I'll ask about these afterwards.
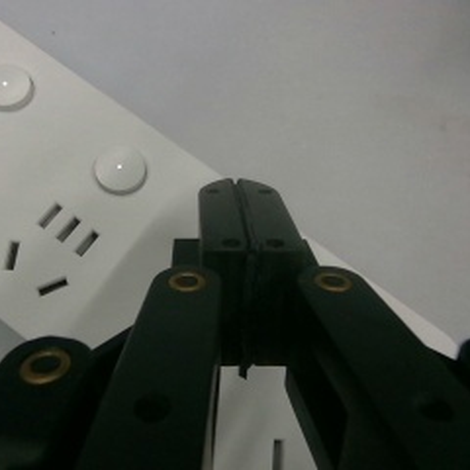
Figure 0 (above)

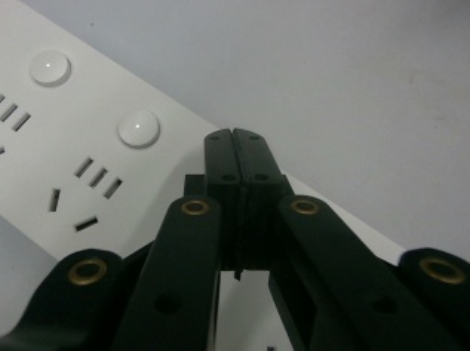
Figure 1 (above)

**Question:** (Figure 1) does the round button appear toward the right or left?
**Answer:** left

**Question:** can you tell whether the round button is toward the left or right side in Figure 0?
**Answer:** left

